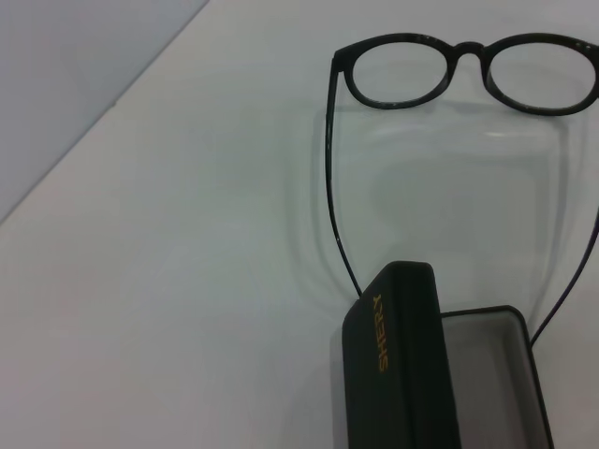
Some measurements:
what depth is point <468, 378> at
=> The depth is 253 mm.
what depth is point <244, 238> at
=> The depth is 320 mm.
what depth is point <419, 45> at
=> The depth is 361 mm.
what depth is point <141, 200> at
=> The depth is 348 mm.
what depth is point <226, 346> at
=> The depth is 290 mm.
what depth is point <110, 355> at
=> The depth is 301 mm.
